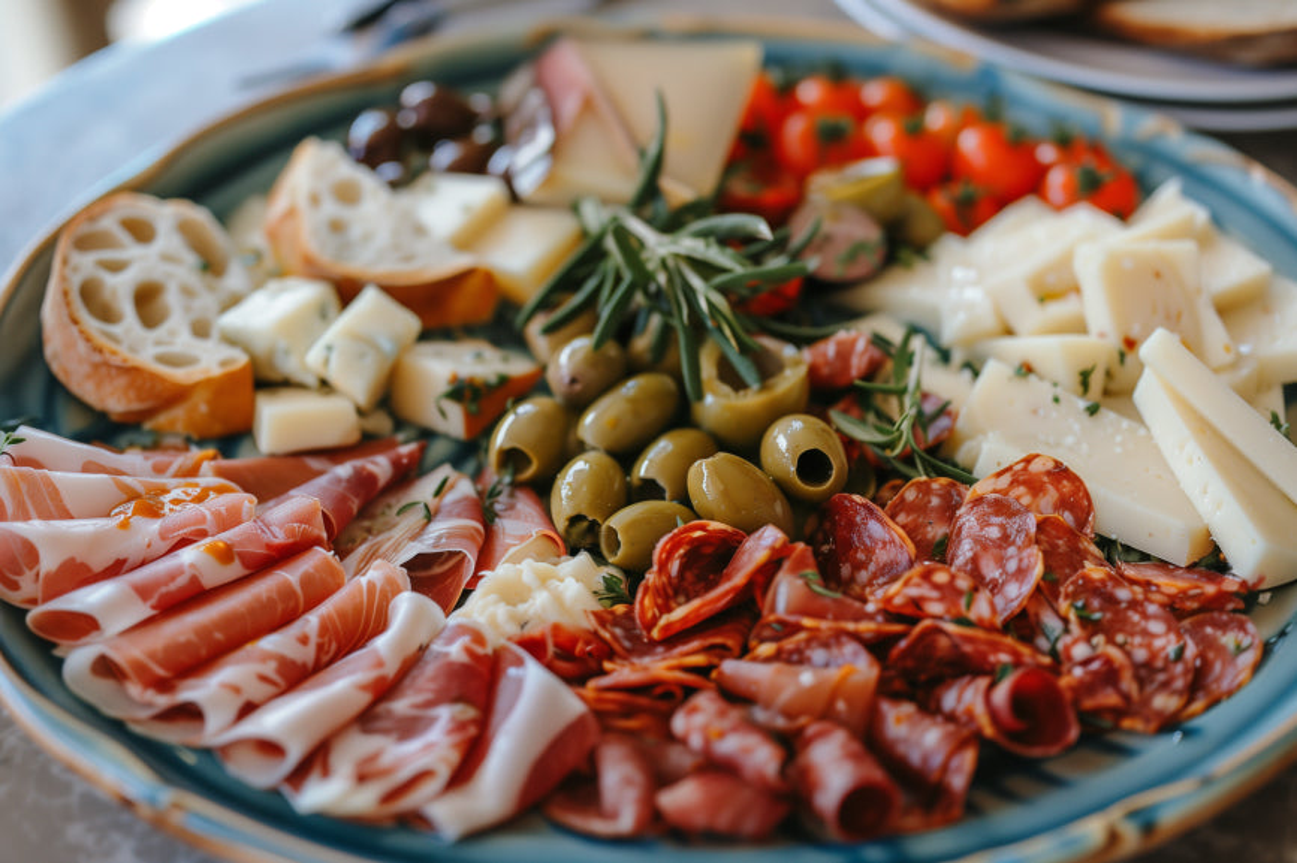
<question>Which of these two is further from the camera: the baguette slice at (148, 314), the rolled cured meat at (180, 576)?</question>
<answer>The baguette slice</answer>
<question>Would the green olive at (747, 401) be more than 20 centimeters from the camera in this shot? True or false?</question>
<answer>True</answer>
<question>Would you say the salami slice at (1136, 639) sits under 60 centimeters away from the camera? True or false?</question>
<answer>True</answer>
<question>What's the range from the camera to pixel (3, 661)? No need to be exact.</question>
<answer>About 28 centimeters</answer>
<question>Please compare pixel (313, 705) and the rosemary sprig at (669, 271) and say which is nearer to the camera.</question>
<answer>Pixel (313, 705)</answer>
<question>How far from the camera would you say the white cheese block at (1089, 455) is? No need to be exact.</question>
<answer>About 33 centimeters</answer>
